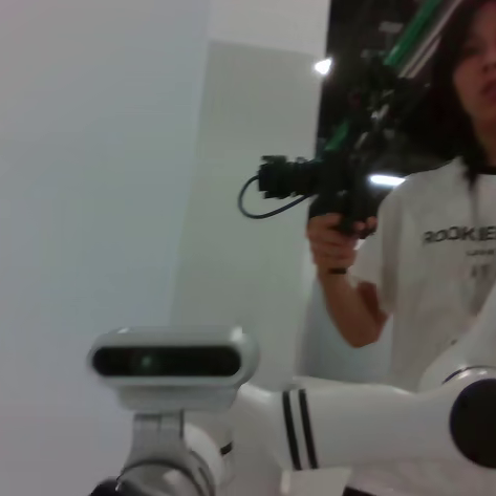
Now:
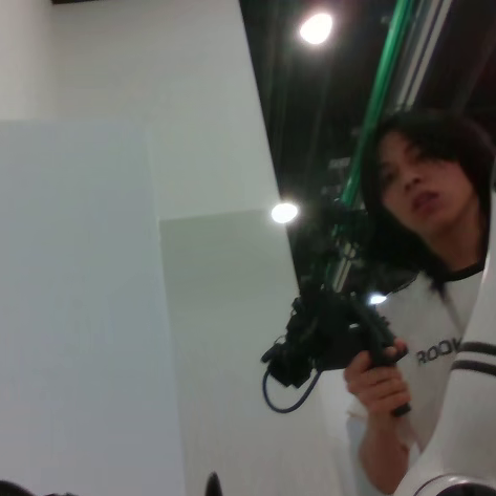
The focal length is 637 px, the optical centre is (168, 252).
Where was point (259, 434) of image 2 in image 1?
[238, 270]
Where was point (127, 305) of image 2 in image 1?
[161, 113]
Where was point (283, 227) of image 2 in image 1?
[320, 78]
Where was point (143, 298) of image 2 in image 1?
[178, 110]
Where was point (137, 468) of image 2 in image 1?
[137, 265]
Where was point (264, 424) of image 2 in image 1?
[246, 262]
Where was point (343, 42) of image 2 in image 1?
out of view
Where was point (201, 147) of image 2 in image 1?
out of view
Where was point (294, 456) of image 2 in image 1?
[264, 297]
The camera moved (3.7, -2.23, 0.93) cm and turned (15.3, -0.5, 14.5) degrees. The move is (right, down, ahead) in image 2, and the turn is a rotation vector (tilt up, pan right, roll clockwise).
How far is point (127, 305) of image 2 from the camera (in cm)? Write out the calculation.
Match in image 1: (161, 113)
Lens distortion: small
Corrected for the turn = (161, 113) rotated by (-15.3, 0.5, -14.5) degrees = (154, 289)
Parallax in x = 154 - 127 = 27 px
Pixels from centre = 154 - 168 = -14 px
Depth = (focal length × move right - pixels from centre × move ahead) / parallax = (637 × 3.7 - (-14) × 0.93) / 27 = (2356.9 - (-13.02)) / 27 = 2369.92 / 27 = 87.8 cm
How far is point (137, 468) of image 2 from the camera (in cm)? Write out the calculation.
Match in image 1: (137, 265)
Lens distortion: small
Corrected for the turn = (137, 265) rotated by (-15.3, 0.5, -14.5) degrees = (168, 446)
Parallax in x = 168 - 137 = 31 px
Pixels from centre = 168 - 168 = 0 px
Depth = (focal length × move right - pixels from centre × move ahead) / parallax = (637 × 3.7 - 0 × 0.93) / 31 = (2356.9 - 0) / 31 = 2356.9 / 31 = 76.0 cm
